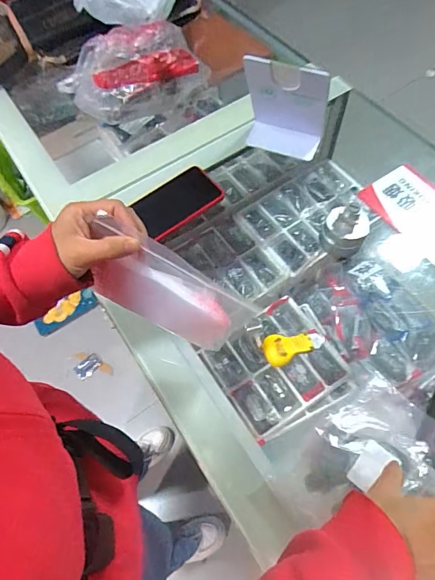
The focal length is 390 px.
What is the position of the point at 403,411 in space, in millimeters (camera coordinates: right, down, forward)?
(192, 126, 408)

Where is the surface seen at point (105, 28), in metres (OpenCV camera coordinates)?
(-0.172, -0.401, 0.604)

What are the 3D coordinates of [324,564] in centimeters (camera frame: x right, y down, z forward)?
(7.5, 19.1, 27.5)

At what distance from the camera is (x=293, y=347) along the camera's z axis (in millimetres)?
456

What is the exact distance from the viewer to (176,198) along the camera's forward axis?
2.527 ft

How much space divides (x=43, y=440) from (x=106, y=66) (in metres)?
0.56

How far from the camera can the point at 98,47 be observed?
0.59 metres

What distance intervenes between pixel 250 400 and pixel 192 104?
0.59 meters

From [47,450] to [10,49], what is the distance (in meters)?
0.80

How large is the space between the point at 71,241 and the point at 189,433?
241 millimetres

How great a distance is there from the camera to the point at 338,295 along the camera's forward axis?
28.95 inches

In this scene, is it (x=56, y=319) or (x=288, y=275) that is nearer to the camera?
(x=288, y=275)

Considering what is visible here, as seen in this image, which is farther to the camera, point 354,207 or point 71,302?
point 71,302

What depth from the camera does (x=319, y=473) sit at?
0.39m

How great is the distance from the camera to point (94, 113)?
61.9cm

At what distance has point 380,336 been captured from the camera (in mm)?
713

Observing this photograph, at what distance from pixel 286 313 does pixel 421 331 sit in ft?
0.82

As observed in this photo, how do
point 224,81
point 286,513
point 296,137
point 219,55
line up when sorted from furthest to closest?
1. point 224,81
2. point 219,55
3. point 296,137
4. point 286,513

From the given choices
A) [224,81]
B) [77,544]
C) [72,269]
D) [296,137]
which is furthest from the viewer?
[224,81]

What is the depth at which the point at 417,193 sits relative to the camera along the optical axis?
0.56 metres

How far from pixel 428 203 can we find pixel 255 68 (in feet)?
0.98

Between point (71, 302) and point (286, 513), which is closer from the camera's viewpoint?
point (286, 513)

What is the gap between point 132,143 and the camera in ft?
2.64
